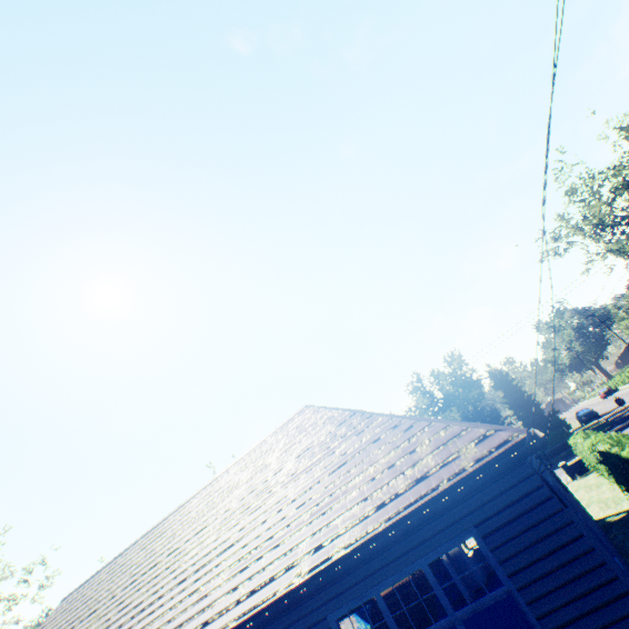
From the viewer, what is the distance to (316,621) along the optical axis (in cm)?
596

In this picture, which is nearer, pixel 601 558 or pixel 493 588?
pixel 601 558

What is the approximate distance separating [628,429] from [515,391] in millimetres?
14634

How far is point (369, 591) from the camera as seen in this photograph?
18.6 feet

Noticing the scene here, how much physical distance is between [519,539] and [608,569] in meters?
0.97

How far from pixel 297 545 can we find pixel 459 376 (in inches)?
1399

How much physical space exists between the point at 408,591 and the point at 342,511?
8.09m

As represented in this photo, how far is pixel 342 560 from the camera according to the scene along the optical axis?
19.1 feet

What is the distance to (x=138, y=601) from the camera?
10199mm

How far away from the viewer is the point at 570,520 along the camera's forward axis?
467 cm

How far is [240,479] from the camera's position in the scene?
11.8 meters

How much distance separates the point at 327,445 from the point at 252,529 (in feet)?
8.52

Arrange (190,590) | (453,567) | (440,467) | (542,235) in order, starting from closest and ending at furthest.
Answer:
(542,235) → (440,467) → (190,590) → (453,567)

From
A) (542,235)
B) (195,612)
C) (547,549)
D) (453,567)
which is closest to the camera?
(542,235)

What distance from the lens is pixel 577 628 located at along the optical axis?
439 cm

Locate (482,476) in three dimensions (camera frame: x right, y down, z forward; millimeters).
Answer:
(2346, 2261, 4923)

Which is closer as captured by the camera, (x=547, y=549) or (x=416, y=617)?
(x=547, y=549)

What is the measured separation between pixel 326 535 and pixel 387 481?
4.83 feet

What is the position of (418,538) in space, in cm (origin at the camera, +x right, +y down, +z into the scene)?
(162, 348, 552)

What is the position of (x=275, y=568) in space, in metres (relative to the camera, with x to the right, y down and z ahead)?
(-0.74, 4.81, 6.79)

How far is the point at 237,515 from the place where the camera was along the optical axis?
9.87 m

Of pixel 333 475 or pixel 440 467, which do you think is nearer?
pixel 440 467

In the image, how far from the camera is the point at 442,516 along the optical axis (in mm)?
5427
